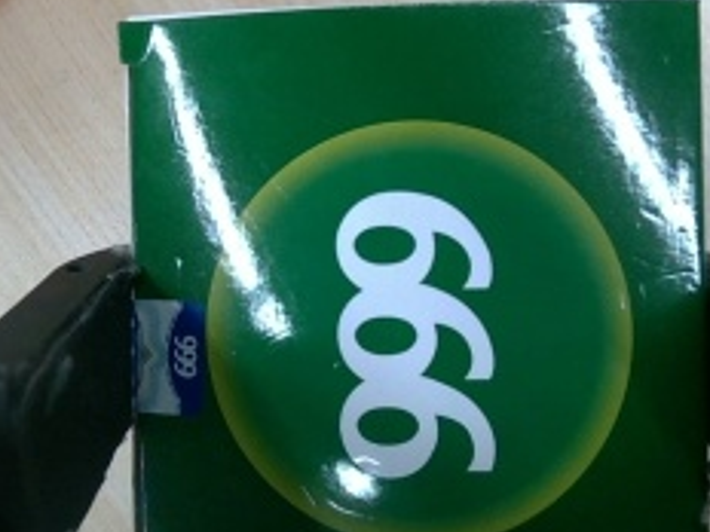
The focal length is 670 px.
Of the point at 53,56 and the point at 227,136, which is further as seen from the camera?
the point at 53,56

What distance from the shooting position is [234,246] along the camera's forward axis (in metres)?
0.079

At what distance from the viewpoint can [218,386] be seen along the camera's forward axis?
8.0cm

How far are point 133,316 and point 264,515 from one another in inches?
1.14

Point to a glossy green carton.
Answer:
[417, 178]

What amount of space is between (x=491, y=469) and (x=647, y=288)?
0.028 meters

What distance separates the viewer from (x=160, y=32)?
0.245ft

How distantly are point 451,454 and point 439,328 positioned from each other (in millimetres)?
15

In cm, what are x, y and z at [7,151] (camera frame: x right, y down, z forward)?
(-8.9, -2.9, 16.6)

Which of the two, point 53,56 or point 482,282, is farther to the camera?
point 53,56

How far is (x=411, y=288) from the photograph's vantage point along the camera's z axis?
7.9 centimetres

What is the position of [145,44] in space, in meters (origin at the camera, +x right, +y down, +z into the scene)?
(-0.024, -0.026, 0.075)

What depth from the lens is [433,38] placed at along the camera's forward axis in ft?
0.249

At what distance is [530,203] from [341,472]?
39 millimetres

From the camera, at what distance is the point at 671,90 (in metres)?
0.076

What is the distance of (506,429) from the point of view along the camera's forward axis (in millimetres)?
80

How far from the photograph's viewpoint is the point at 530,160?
0.077m
